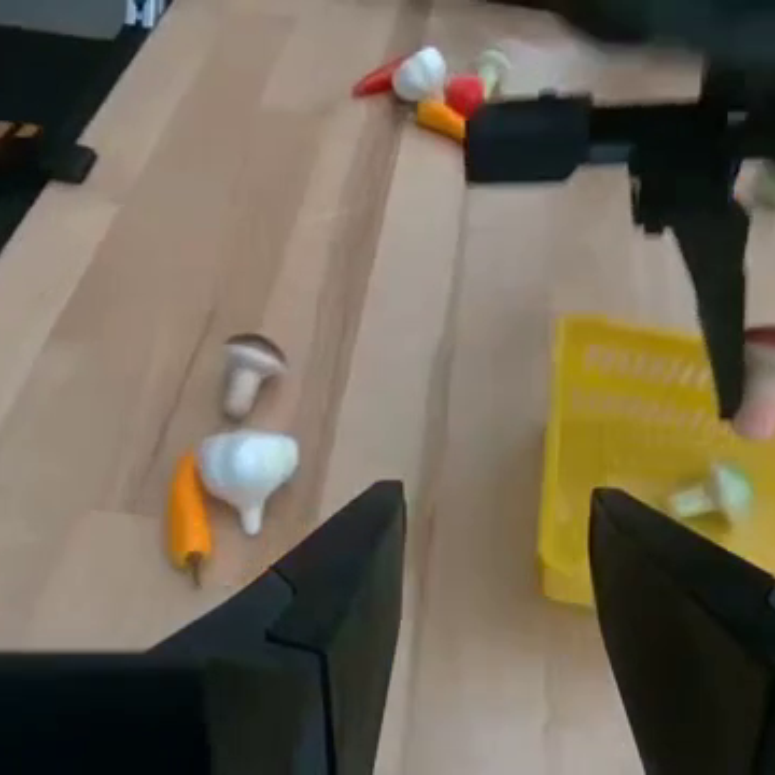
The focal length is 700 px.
The horizontal offset in the image from the tool tip to the garlic at <248, 466> is 0.081 metres to the left.
Moving straight along its axis, the tool tip reaches the level of the garlic at <248, 466> after 0.137 metres.
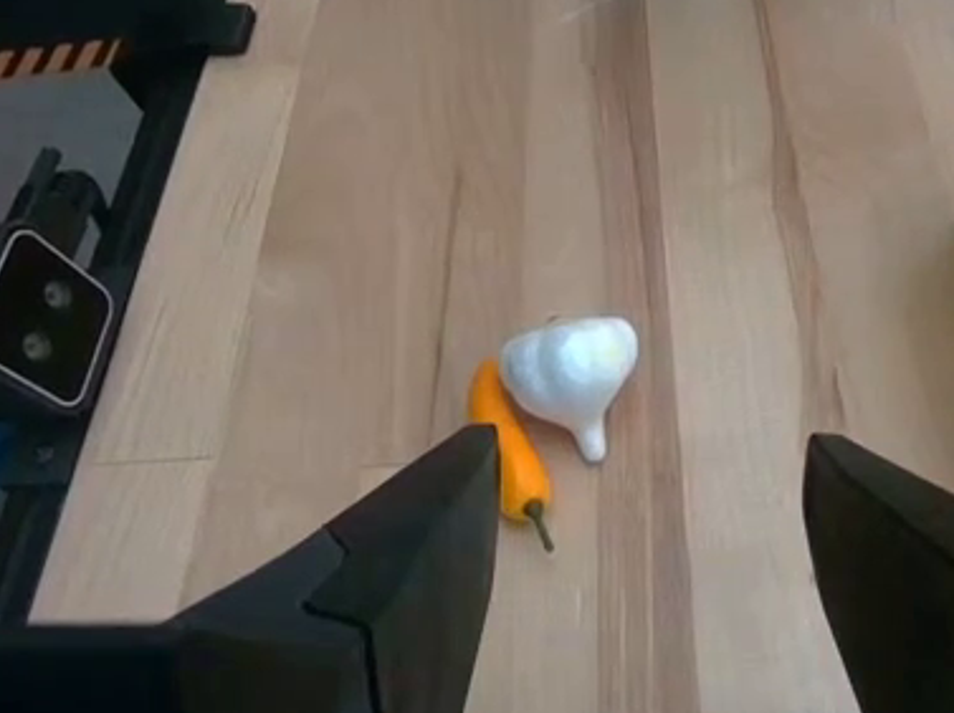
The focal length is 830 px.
The horizontal offset in the image from the tool tip to the white garlic bulb at <573, 375> is 0.014 metres to the left.
Moving straight along its axis, the tool tip reaches the level of the white garlic bulb at <573, 375> after 0.101 metres.
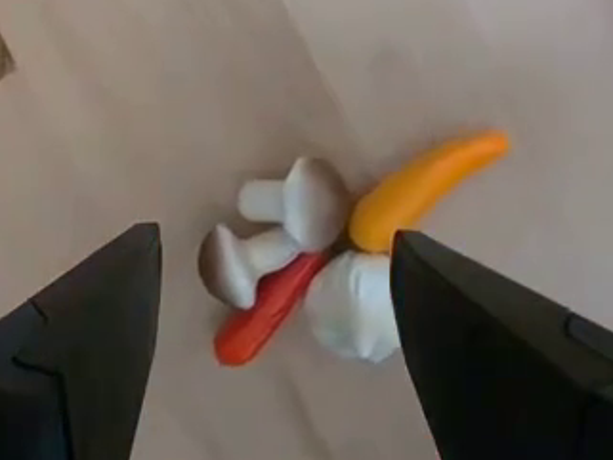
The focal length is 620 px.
The horizontal offset in the image from the tool tip to the orange pepper at <422, 186> is 0.048 metres to the right.
Moving straight along its axis, the tool tip reaches the level of the orange pepper at <422, 186> after 0.074 metres.
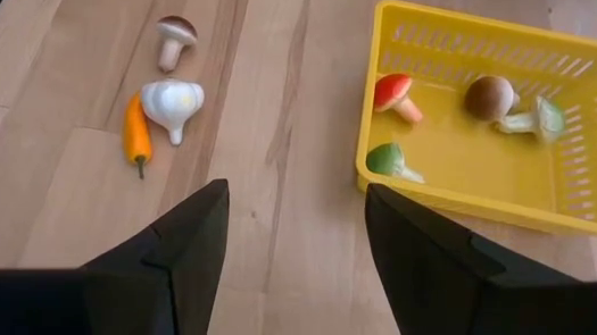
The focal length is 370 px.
The horizontal offset in the image from the tool tip to the red-capped mushroom at <395, 93> is 0.067 metres to the right.
Moving straight along its axis, the tool tip reaches the level of the red-capped mushroom at <395, 93> after 0.124 metres.
